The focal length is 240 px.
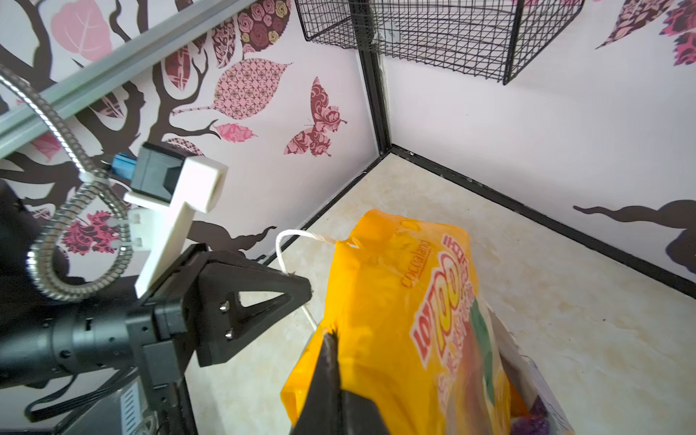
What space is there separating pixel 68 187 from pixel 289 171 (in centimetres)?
37.7

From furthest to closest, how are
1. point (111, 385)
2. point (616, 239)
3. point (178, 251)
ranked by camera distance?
point (111, 385) → point (616, 239) → point (178, 251)

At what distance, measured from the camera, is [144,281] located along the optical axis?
153 mm

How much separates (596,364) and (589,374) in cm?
1.7

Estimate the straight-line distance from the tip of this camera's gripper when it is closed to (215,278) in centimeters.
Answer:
11.1

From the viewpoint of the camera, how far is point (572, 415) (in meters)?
0.318

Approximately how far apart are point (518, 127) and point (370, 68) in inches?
13.30

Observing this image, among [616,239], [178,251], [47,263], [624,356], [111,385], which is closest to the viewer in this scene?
[47,263]

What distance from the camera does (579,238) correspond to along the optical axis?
0.450 metres

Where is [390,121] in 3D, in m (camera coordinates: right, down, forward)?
(0.152, -0.230, 0.703)

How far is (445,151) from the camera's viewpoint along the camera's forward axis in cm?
61.1

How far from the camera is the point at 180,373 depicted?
5.72 inches

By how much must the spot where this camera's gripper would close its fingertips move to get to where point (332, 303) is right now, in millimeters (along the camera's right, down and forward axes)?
(-1, -12, 9)

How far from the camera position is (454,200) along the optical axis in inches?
22.01

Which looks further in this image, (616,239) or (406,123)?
(406,123)

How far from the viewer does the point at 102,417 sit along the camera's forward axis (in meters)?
0.500

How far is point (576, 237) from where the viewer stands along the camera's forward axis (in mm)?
451

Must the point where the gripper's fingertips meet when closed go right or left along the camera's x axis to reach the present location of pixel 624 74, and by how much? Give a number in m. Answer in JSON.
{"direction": "right", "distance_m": 0.367}

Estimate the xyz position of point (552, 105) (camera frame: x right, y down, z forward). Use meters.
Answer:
(0.341, -0.150, 0.387)

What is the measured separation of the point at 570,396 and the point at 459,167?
1.406 feet

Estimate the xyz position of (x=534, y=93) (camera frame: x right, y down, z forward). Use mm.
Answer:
(321, -172, 397)

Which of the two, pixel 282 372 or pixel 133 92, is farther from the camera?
pixel 282 372

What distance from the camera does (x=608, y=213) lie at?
41.4 cm

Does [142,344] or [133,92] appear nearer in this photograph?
[142,344]

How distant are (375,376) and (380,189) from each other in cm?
58.6

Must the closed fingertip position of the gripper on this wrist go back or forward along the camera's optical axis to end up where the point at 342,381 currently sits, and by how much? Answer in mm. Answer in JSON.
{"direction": "back", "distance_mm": 26}

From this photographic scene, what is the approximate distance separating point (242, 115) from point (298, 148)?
14.8 cm
